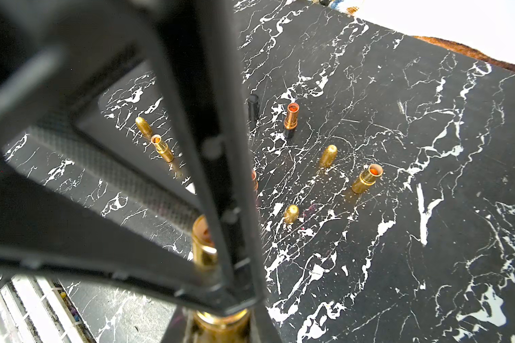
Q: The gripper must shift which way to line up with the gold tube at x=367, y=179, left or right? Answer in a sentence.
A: With respect to the fingers, the gold tube at x=367, y=179 is located on the right.
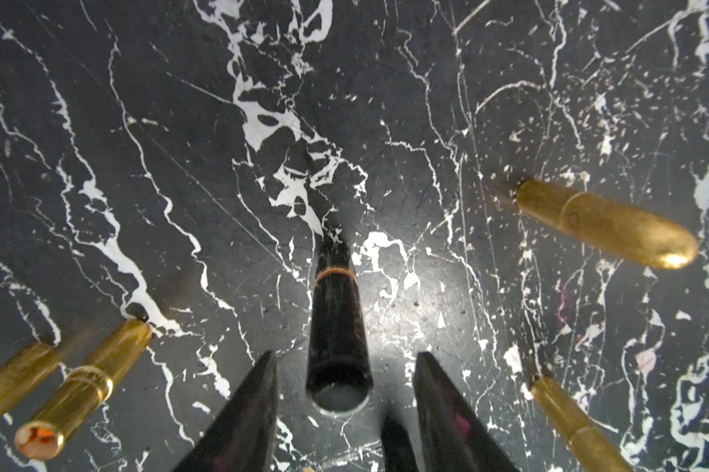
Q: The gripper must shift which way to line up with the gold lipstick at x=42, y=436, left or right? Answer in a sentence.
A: With respect to the fingers, the gold lipstick at x=42, y=436 is located on the left.
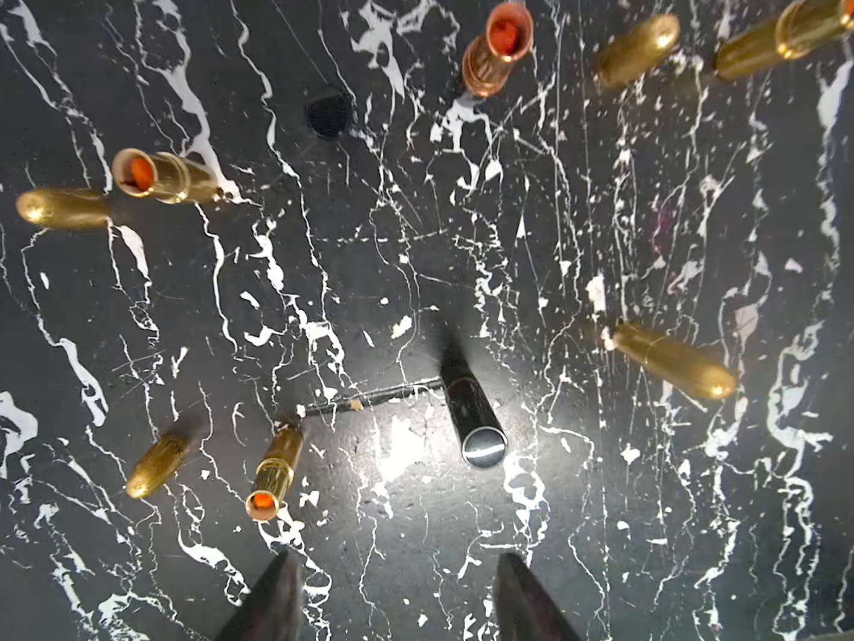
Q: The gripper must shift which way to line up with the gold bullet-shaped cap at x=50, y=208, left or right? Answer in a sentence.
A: With respect to the fingers, the gold bullet-shaped cap at x=50, y=208 is located on the left.
